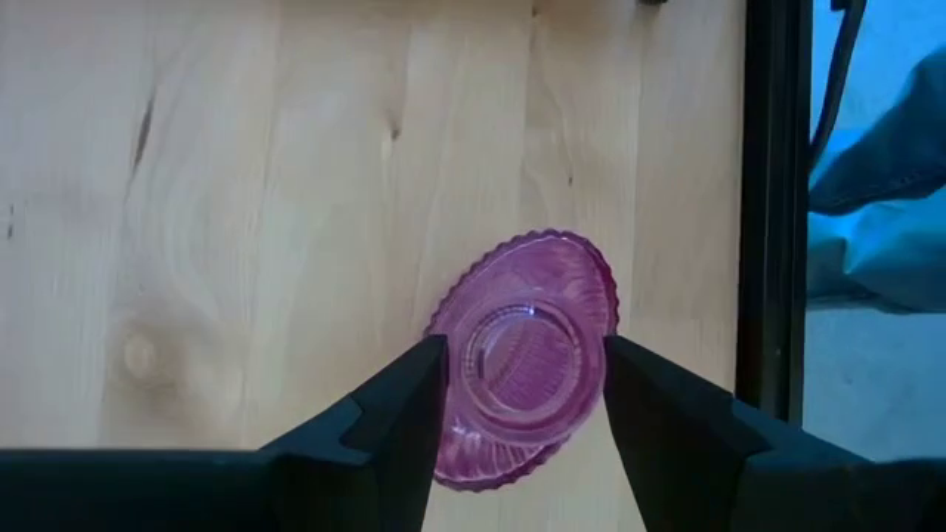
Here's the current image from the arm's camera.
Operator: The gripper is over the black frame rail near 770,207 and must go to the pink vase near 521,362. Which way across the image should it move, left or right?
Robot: left
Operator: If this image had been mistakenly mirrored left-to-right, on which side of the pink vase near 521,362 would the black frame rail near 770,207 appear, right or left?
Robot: left
